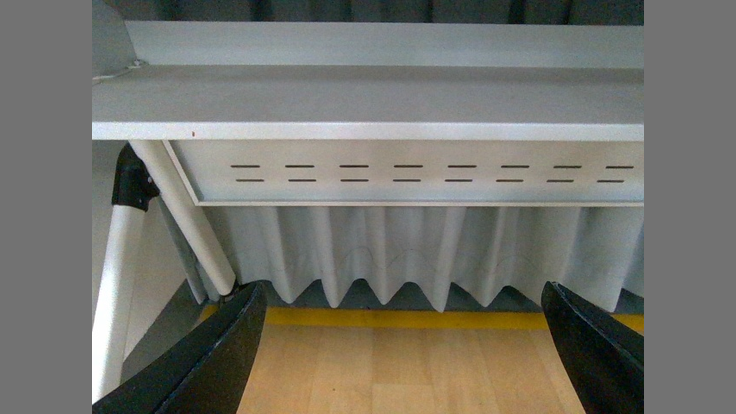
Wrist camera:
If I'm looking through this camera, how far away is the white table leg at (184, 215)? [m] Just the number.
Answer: 0.587
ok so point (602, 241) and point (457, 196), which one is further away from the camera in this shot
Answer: point (602, 241)
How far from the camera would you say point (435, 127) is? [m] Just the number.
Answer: 0.360
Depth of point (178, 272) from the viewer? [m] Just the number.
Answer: 0.725
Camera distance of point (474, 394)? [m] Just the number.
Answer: 0.657
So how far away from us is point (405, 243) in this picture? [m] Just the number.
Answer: 0.721
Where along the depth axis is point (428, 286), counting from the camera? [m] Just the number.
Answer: 0.759
